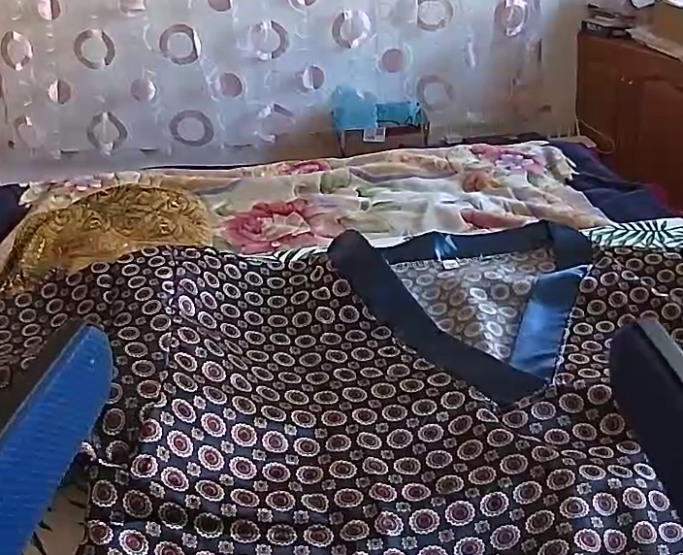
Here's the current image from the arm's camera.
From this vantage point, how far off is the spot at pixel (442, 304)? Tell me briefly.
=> Approximately 0.48 m.
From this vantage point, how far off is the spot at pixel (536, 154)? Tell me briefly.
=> Approximately 1.51 m.
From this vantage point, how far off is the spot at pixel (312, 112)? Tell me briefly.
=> Approximately 2.13 m.
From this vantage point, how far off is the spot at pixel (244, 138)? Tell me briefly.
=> Approximately 2.14 m.
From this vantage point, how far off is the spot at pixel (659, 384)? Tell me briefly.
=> Approximately 0.09 m.
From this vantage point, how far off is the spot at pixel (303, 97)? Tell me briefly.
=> Approximately 2.11 m.
